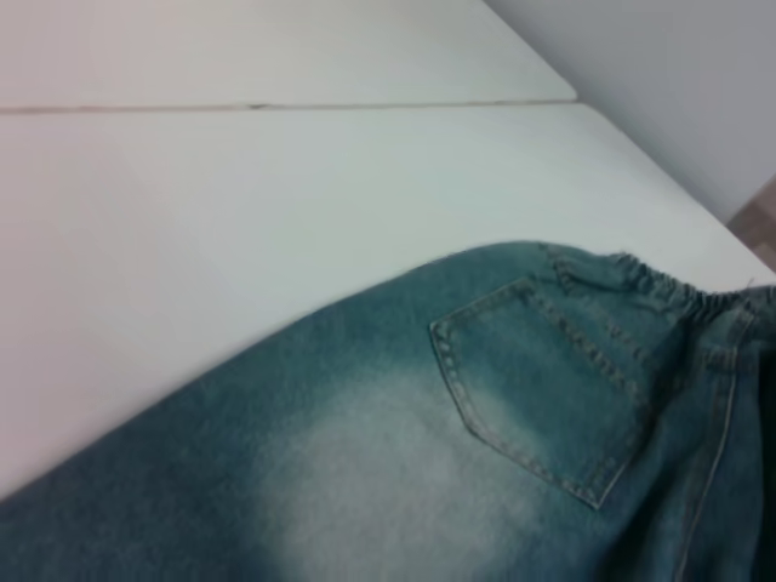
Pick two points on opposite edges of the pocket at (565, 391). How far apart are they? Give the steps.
Real size ≈ 12.4 cm
Opposite edges: (449, 315), (641, 440)
Size in pixels = √((641 − 449)² + (440 − 315)²) = 229 px
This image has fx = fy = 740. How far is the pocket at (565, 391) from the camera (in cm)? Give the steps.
Distance from the camera = focal length × real size ÷ size in pixels = 740 × 12.4 ÷ 229 = 40.1 cm
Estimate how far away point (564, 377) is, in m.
0.401
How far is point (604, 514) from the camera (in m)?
0.344
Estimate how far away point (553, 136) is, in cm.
67.4
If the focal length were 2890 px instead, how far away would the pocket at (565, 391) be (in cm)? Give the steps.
Distance from the camera = focal length × real size ÷ size in pixels = 2890 × 12.4 ÷ 229 = 156.5 cm
